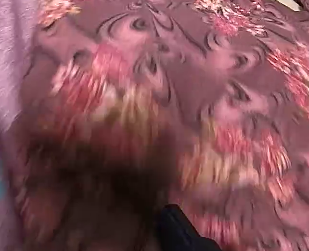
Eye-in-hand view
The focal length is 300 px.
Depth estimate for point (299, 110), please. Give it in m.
0.17
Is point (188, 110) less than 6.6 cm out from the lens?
No.
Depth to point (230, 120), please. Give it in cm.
15
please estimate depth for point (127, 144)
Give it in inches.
5
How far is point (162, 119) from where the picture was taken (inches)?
5
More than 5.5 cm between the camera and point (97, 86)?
Yes.
